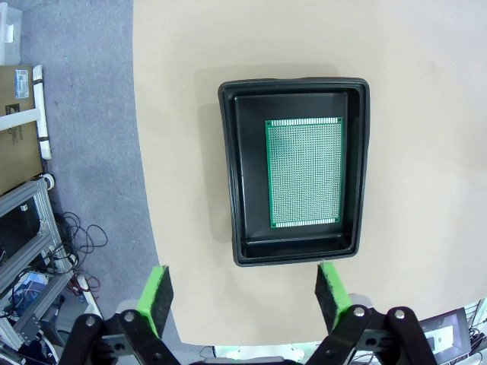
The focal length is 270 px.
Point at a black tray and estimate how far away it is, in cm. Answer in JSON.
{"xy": [249, 102], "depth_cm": 25.6}
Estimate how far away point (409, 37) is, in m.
0.227
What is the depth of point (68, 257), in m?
1.284
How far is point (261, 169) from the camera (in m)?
0.281
